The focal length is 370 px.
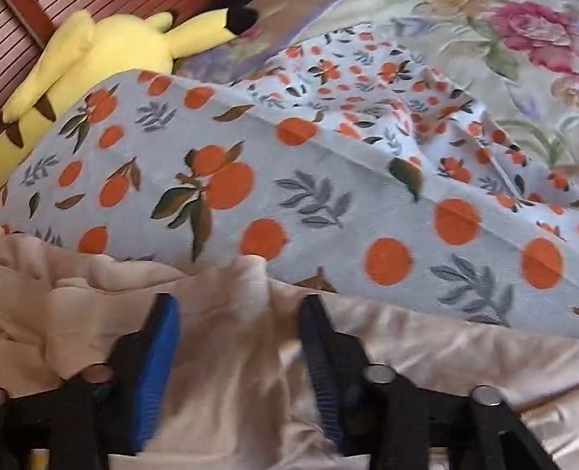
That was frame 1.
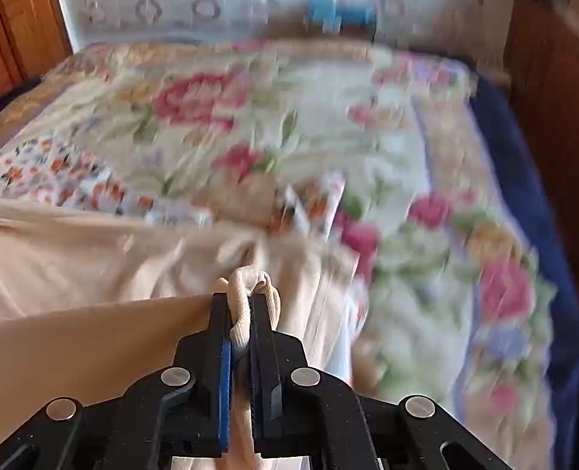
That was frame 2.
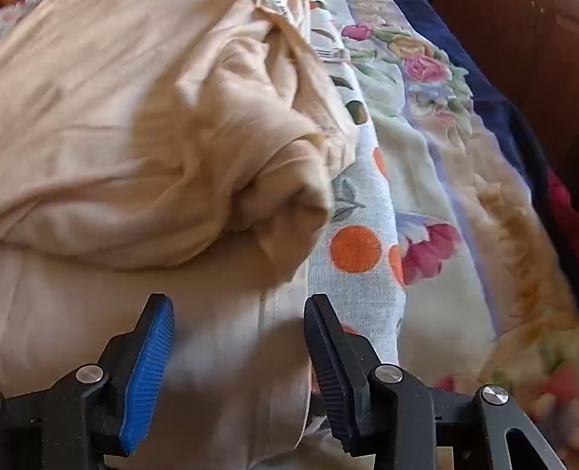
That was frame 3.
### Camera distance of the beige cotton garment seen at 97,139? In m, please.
0.139

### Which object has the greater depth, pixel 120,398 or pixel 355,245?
pixel 355,245

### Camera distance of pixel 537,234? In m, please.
0.415

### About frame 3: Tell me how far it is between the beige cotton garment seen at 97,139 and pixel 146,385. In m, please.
0.107

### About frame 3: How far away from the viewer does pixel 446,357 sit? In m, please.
0.341

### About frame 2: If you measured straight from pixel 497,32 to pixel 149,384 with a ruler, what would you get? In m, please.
1.881

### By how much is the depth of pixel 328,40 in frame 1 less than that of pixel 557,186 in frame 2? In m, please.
0.446

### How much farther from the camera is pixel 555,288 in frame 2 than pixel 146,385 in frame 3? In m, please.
0.354

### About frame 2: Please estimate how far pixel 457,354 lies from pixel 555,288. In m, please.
0.199

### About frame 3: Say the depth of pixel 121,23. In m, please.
0.217

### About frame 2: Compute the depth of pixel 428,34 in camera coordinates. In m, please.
1.438

